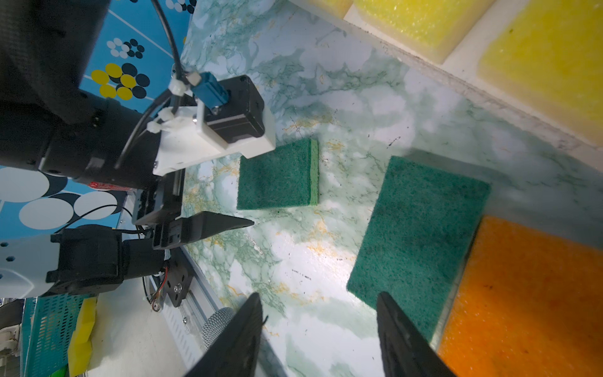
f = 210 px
Q1. Hey, is the orange foam sponge @ column 528, row 293 within 5.3 centimeters of your fingertips right now? (yes/no)
A1. No

